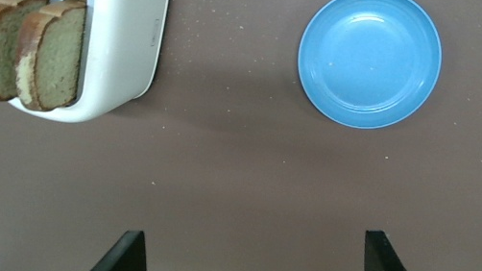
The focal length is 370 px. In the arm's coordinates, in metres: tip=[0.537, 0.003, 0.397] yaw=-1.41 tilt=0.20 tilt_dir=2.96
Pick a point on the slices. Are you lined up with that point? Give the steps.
Slices: pixel (36, 50)
Where the gripper would land: (290, 65)
Error right in the picture ≈ -0.216 m
Error up in the picture ≈ 0.060 m
Picture right, in the arm's axes = (cos(yaw), sin(yaw)) = (cos(-1.41), sin(-1.41)) = (0.160, -0.987)
Picture up, in the arm's axes = (-sin(yaw), cos(yaw)) = (0.987, 0.160)
Move = error right × picture right + error up × picture up = -0.216 × (0.160, -0.987) + 0.060 × (0.987, 0.160) = (0.025, 0.223) m
Target = tip + move = (0.537, 0.003) + (0.025, 0.223) = (0.562, 0.226) m
Distance to move = √(0.025² + 0.223²) = 0.224 m
Lined up (within 0.02 m)? 0.224 ≥ 0.02, so no
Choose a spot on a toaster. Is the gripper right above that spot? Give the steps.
Toaster: pixel (122, 8)
Where the gripper would land: (290, 65)
Error right in the picture ≈ -0.176 m
Error up in the picture ≈ 0.092 m
Picture right, in the arm's axes = (cos(yaw), sin(yaw)) = (cos(-1.41), sin(-1.41)) = (0.160, -0.987)
Picture up, in the arm's axes = (-sin(yaw), cos(yaw)) = (0.987, 0.160)
Move = error right × picture right + error up × picture up = -0.176 × (0.160, -0.987) + 0.092 × (0.987, 0.160) = (0.063, 0.188) m
Target = tip + move = (0.537, 0.003) + (0.063, 0.188) = (0.600, 0.191) m
Distance to move = √(0.063² + 0.188²) = 0.198 m
Lined up (within 0.02 m)? 0.198 ≥ 0.02, so no
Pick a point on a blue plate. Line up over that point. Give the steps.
Blue plate: pixel (370, 59)
Where the gripper would land: (290, 65)
Error right in the picture ≈ 0.116 m
Error up in the picture ≈ 0.010 m
Picture right, in the arm's axes = (cos(yaw), sin(yaw)) = (cos(-1.41), sin(-1.41)) = (0.160, -0.987)
Picture up, in the arm's axes = (-sin(yaw), cos(yaw)) = (0.987, 0.160)
Move = error right × picture right + error up × picture up = 0.116 × (0.160, -0.987) + 0.010 × (0.987, 0.160) = (0.028, -0.113) m
Target = tip + move = (0.537, 0.003) + (0.028, -0.113) = (0.565, -0.110) m
Distance to move = √(0.028² + (-0.113)²) = 0.116 m
Already lined up (within 0.02 m)? 0.116 ≥ 0.02, so no
